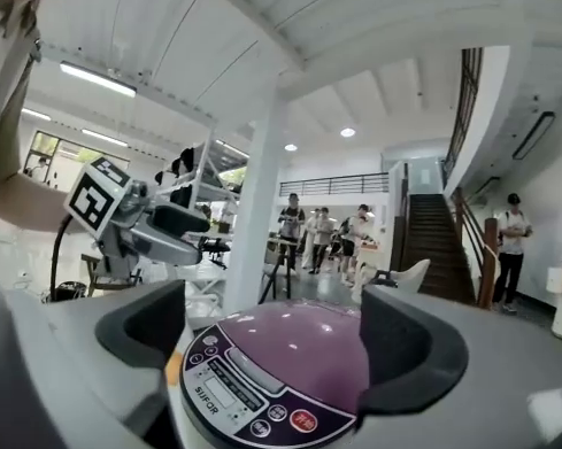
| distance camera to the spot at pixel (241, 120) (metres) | 2.1 |
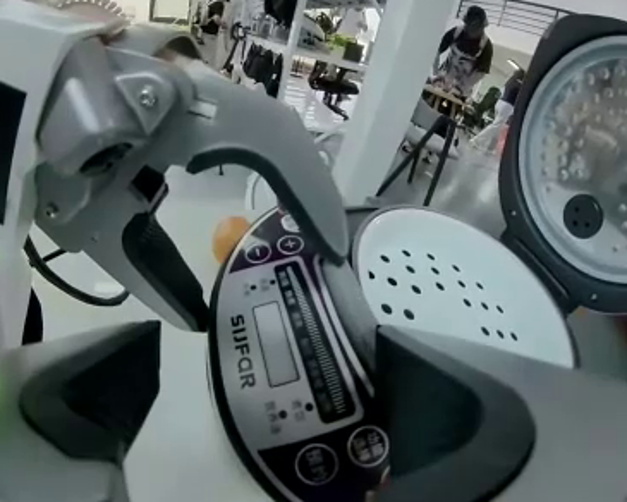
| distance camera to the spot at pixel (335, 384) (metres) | 0.1 |
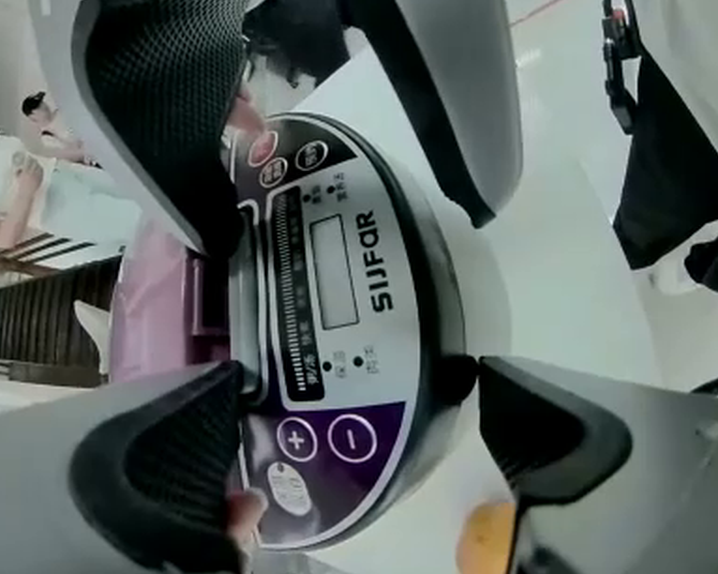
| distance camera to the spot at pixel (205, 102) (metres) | 0.1 |
